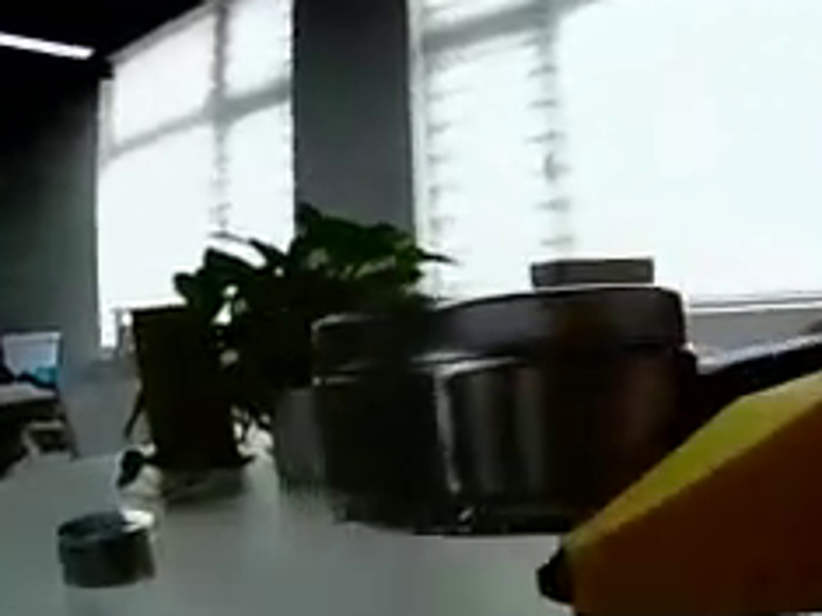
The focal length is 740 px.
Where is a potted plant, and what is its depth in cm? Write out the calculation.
Location: (264, 295)
Endpoints: (230, 404), (346, 217)
Apparent span = √((346 − 230)² + (404 − 217)²) = 220 px
Actual span ≈ 29.5 cm
Distance from the camera = focal length × actual span ÷ apparent span = 740 × 29.5 ÷ 220 = 99.2 cm
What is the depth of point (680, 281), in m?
2.354
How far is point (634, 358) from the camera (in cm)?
8.9
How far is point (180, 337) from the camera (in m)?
1.002
